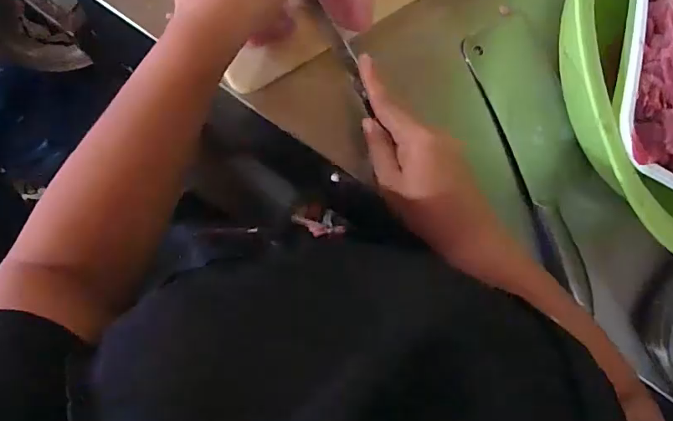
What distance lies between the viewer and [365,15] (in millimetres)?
408

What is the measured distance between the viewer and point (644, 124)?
0.362m

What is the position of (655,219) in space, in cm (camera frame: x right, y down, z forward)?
(25.2, 1.8, 35.0)

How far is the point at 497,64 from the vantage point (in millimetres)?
454

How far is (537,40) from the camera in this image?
0.464 metres

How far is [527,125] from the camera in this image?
1.500ft

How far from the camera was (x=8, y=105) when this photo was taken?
2.667 ft

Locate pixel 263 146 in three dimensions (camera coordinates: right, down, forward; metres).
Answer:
(-0.074, -0.065, 0.517)

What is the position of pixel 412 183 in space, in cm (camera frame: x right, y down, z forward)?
(5.4, -1.9, 36.6)

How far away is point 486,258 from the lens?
1.147ft

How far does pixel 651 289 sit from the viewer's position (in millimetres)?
477

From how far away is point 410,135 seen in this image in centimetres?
37.0
